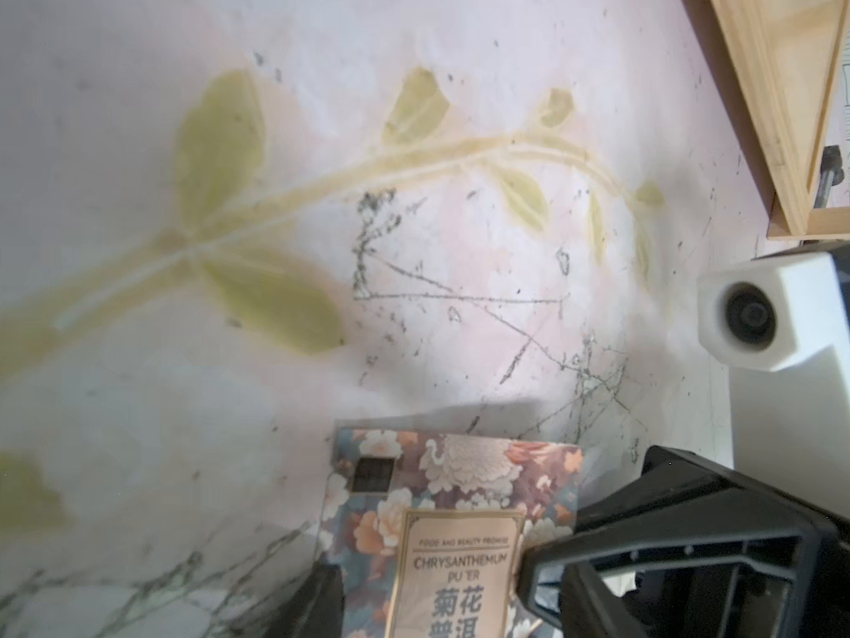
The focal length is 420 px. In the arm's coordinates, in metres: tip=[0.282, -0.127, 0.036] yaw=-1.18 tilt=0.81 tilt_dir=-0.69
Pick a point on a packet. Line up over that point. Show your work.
Packet: at (458, 571)
Where the gripper would land: (412, 558)
Gap right in the image ~ 0.012 m
Gap up in the image ~ -0.007 m
Image right, in the arm's axes = (cos(yaw), sin(yaw)) = (cos(-1.18), sin(-1.18)) = (0.381, -0.925)
Image up, in the arm's axes = (-sin(yaw), cos(yaw)) = (0.925, 0.381)
Move = gap right * image right + gap up * image up = 0.012 * (0.381, -0.925) + (-0.007) * (0.925, 0.381) = (-0.002, -0.014) m
New position = tip + move = (0.282, -0.127) + (-0.002, -0.014) = (0.280, -0.141) m
Length of the move = sqrt((-0.002)**2 + (-0.014)**2) = 0.014 m
Lined up to begin with (within 0.02 m)? 0.014 < 0.02, so yes
